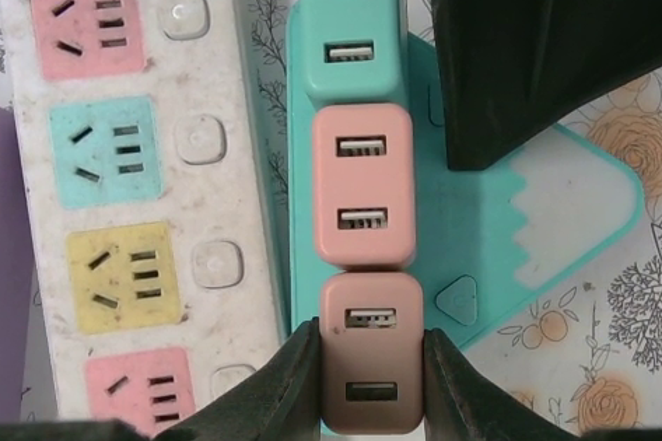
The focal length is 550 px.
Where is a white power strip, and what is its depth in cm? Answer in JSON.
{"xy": [150, 200], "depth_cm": 18.2}
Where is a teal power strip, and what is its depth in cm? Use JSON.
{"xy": [505, 231], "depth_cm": 17.8}
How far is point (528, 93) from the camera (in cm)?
14.6
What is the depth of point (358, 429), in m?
0.134
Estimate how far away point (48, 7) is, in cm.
17.8
